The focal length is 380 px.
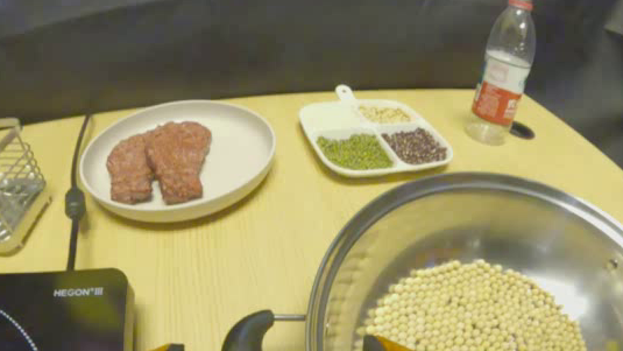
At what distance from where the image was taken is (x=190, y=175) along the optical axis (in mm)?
369

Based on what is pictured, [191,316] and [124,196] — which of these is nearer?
[191,316]

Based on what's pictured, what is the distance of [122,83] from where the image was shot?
49.0 centimetres

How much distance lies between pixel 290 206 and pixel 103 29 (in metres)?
0.384

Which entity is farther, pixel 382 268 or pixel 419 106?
pixel 419 106

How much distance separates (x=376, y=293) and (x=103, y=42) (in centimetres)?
49.5

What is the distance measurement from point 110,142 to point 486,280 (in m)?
0.432

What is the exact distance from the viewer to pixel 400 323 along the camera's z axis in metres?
0.229

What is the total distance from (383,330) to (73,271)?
213 millimetres

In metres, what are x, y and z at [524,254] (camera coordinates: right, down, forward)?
(0.178, 0.071, 0.266)

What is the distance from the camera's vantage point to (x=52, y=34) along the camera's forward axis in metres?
0.397

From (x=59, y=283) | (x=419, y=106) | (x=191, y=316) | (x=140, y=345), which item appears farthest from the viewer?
(x=419, y=106)

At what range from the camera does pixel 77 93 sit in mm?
474

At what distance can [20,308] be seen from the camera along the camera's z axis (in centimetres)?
16.9

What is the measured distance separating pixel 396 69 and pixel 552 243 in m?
0.426

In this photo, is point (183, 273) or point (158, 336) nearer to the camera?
point (158, 336)

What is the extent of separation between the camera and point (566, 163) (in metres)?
0.437

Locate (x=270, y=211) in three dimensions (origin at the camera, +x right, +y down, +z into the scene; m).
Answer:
(-0.038, 0.039, 0.348)

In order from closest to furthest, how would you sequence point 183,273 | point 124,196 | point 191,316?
point 191,316 → point 183,273 → point 124,196

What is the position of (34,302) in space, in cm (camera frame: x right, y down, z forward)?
(-17.5, 9.2, 17.7)

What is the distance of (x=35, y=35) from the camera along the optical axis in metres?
0.385

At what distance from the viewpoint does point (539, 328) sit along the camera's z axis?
0.727 feet

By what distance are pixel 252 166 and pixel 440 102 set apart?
346mm
